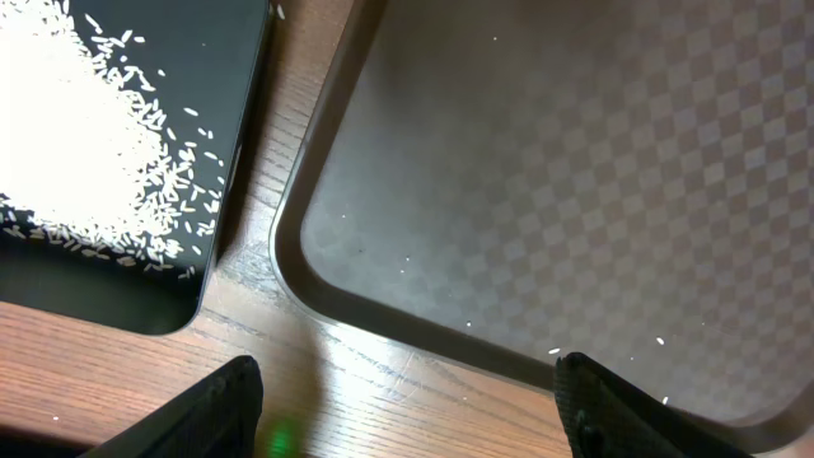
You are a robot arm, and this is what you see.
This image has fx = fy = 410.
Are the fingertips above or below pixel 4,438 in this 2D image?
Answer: Above
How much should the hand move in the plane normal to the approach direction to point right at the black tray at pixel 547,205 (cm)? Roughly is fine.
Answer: Right 8 cm / down 2 cm
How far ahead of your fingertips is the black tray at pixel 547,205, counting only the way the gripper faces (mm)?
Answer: 152 mm
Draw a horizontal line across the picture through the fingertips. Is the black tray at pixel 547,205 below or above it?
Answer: Above
